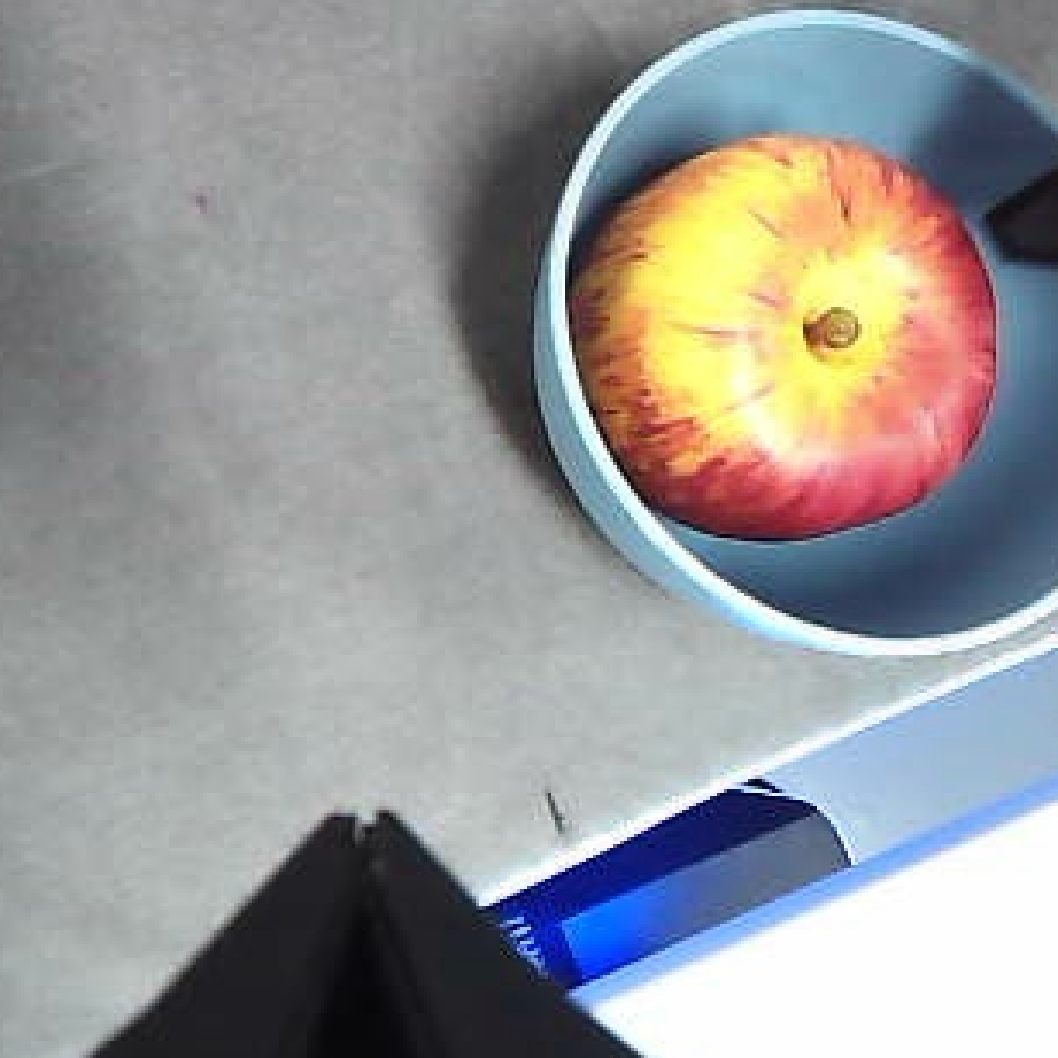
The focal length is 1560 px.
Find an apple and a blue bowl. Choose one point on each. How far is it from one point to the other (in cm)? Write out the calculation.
Apple: pixel (784, 304), depth ≈ 27.0 cm
Blue bowl: pixel (973, 563), depth ≈ 29.3 cm
Gap across the image ≈ 6.1 cm
Depth gap = 29.3 - 27.0 = 2.3 cm
Distance = √(gap across the image² + depth gap²) = √(6.1² + 2.3²) = 6.5 cm
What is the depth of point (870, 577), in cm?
30.2
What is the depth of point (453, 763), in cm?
30.3
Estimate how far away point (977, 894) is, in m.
0.336
